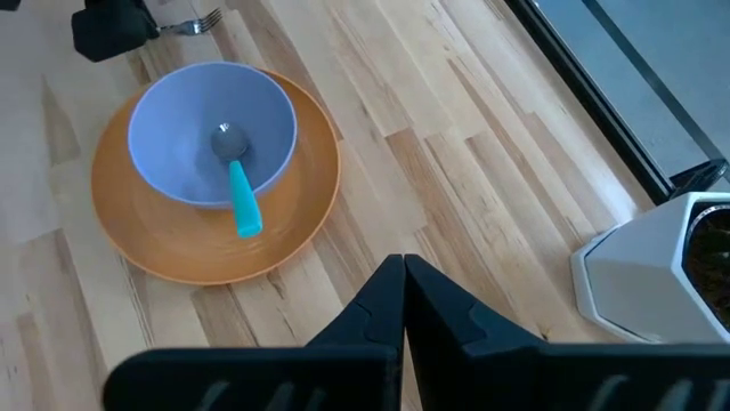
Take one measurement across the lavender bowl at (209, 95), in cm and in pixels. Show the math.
Actual size ≈ 14.3 cm
Edges: (212, 63), (212, 207)
Size in the image = 207 − 63 = 144 px
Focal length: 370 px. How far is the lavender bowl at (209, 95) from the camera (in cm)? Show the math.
Depth = focal length × actual size ÷ size in the image = 370 × 14.3 ÷ 144 = 36.7 cm
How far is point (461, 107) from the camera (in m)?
0.480
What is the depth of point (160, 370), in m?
0.035
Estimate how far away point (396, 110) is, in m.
0.467
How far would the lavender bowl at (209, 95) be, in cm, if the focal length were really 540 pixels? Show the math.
Depth = focal length × actual size ÷ size in the image = 540 × 14.3 ÷ 144 = 53.6 cm
